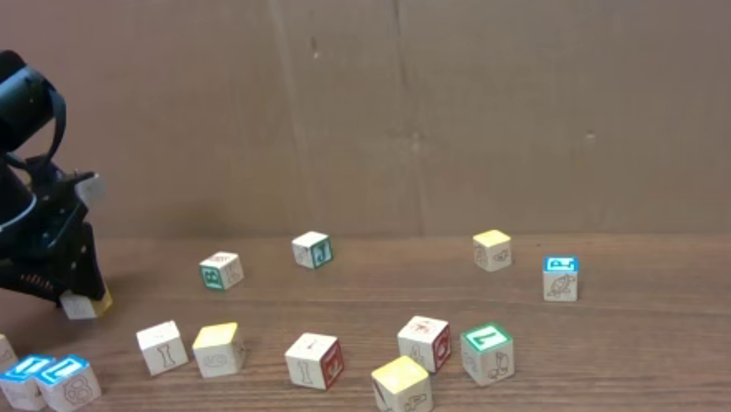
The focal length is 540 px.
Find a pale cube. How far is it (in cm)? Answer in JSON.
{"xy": [487, 340], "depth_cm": 39.0}
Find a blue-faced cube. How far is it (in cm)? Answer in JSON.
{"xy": [559, 265], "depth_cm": 48.0}
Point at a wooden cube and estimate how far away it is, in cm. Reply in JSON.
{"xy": [401, 378], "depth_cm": 36.3}
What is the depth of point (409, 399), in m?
0.36
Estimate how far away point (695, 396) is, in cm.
35.8
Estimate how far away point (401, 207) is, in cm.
65.4
